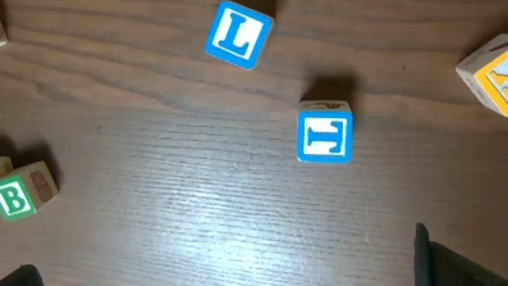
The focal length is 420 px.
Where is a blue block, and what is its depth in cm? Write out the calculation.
Position in the image: (241, 28)
Edges: (227, 62), (248, 9)
Size in the image = sqrt((248 - 227)**2 + (62 - 9)**2) = 57 px
True size ~ 3.0 cm
Depth = focal length * true size / size in the image = 420 * 3.0 / 57 = 22.1 cm
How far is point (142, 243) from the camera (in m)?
0.32
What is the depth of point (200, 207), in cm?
29.9
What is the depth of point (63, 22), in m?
0.28
